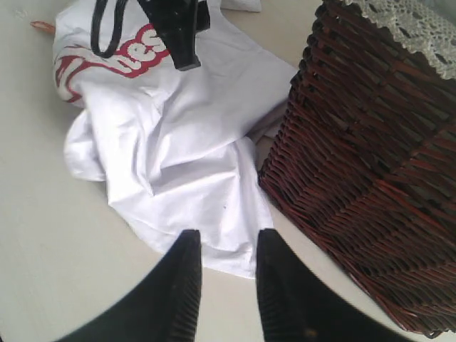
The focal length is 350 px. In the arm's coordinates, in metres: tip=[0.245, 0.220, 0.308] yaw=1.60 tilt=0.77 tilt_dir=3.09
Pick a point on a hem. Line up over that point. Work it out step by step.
Hem: pixel (214, 246)
Where the gripper would land: (201, 294)
Error right in the picture ≈ 0.015 m
Error up in the picture ≈ 0.058 m
Picture right, in the arm's axes = (cos(yaw), sin(yaw)) = (cos(1.60), sin(1.60)) = (-0.029, 1.000)
Picture up, in the arm's axes = (-sin(yaw), cos(yaw)) = (-1.000, -0.029)
Move = error right · picture right + error up · picture up = 0.015 · (-0.029, 1.000) + 0.058 · (-1.000, -0.029) = (-0.058, 0.013) m
Goal = tip + move = (0.245, 0.220) + (-0.058, 0.013) = (0.187, 0.233) m
Length of the move = √((-0.058)² + 0.013²) = 0.059 m
Already lined up (within 0.02 m)? 0.059 ≥ 0.02, so no
